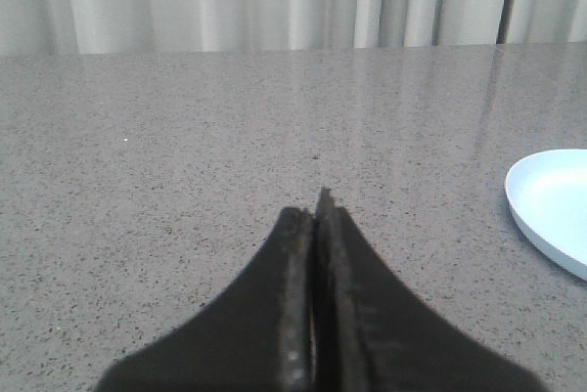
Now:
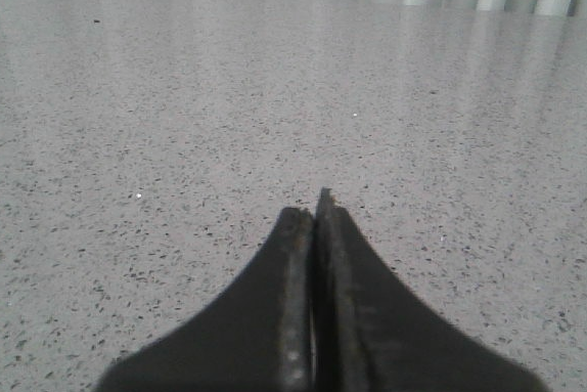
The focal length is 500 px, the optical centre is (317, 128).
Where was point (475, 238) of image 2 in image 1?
hidden
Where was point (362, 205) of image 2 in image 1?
hidden
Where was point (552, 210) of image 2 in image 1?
[407, 274]
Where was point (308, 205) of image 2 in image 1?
hidden
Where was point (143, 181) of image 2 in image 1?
[63, 316]
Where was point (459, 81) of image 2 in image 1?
[338, 142]
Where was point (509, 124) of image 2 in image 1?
[378, 186]
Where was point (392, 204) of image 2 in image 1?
hidden
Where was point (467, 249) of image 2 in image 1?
hidden
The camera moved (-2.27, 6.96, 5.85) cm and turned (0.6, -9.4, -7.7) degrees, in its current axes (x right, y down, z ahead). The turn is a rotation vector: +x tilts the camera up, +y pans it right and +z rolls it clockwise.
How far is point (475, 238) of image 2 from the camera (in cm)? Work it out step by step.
Match in image 1: hidden, so can't triangulate
Estimated depth ≈ 24.1 cm
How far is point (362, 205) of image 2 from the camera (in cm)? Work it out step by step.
Match in image 1: hidden, so can't triangulate
Estimated depth ≈ 26.1 cm
